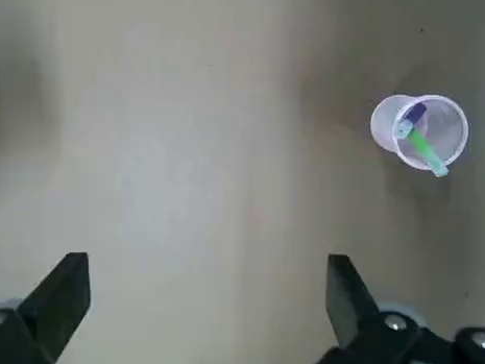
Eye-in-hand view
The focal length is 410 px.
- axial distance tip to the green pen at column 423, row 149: 0.334 metres.
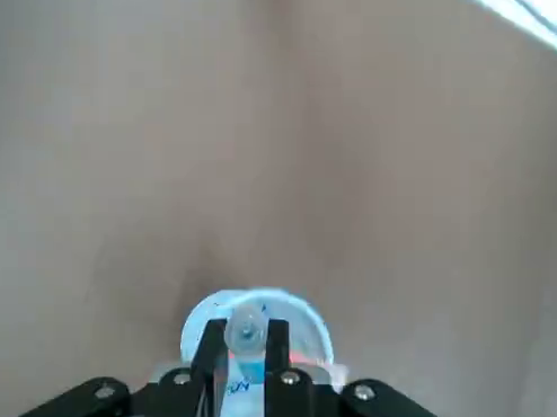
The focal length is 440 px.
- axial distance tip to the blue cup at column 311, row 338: 0.059 metres.
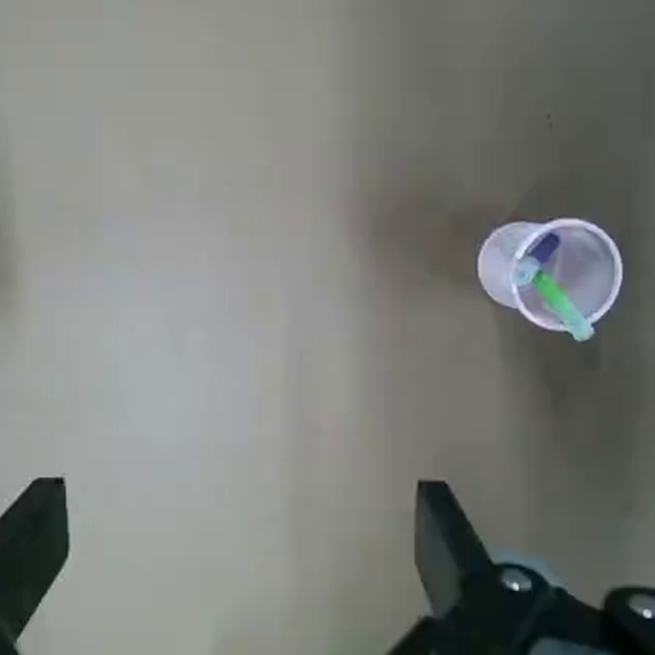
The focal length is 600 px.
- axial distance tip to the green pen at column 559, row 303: 0.329 metres.
